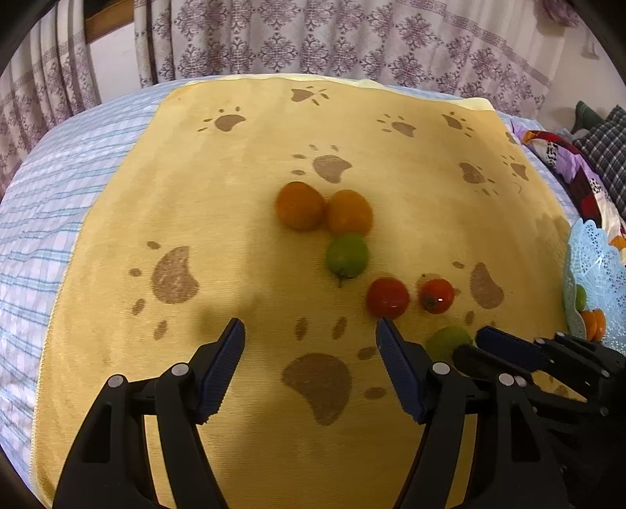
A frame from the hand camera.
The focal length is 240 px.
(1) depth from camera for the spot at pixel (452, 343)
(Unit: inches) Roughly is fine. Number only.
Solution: 5
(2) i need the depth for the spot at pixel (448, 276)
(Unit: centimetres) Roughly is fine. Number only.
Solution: 17
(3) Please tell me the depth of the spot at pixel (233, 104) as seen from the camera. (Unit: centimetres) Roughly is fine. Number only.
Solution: 28
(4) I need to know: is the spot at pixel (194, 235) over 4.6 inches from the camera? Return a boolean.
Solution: True
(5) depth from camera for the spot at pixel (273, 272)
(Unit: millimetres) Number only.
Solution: 160
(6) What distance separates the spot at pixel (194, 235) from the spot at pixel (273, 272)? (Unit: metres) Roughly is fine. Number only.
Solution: 0.07
